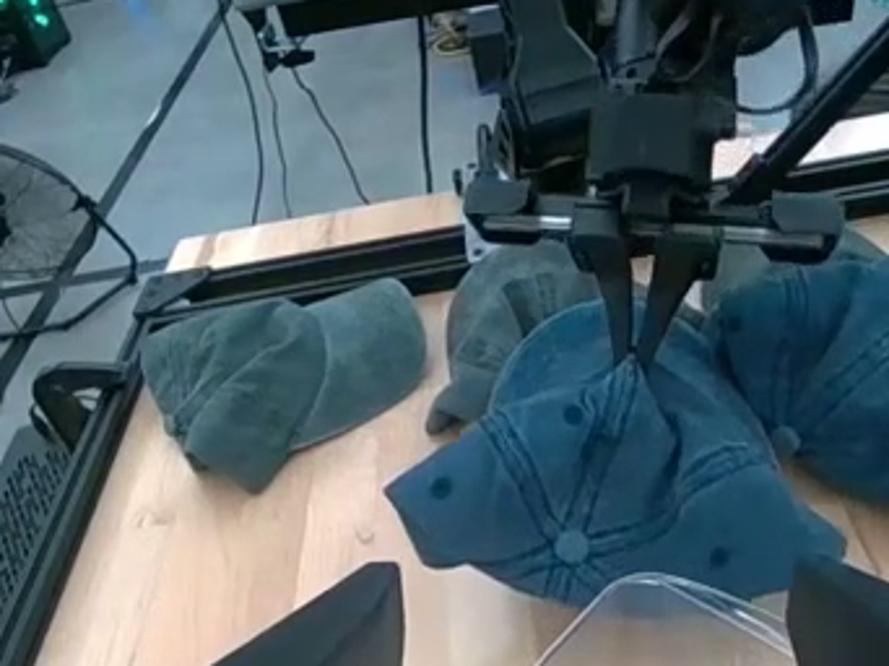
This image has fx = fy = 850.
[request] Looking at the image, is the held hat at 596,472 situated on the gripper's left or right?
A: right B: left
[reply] A: right
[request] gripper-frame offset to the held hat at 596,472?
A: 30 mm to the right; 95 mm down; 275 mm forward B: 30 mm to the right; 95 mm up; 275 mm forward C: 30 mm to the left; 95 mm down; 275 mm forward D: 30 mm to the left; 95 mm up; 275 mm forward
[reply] A: 30 mm to the right; 95 mm down; 275 mm forward
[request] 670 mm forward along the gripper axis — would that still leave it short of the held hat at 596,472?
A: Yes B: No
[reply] B: No
